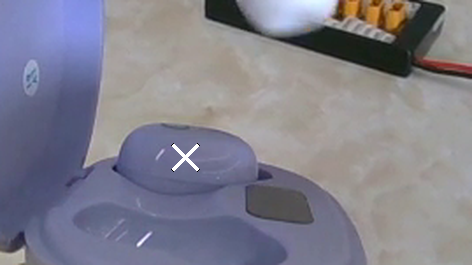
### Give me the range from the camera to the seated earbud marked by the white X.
0.097 m

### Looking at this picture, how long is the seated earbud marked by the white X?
0.020 m

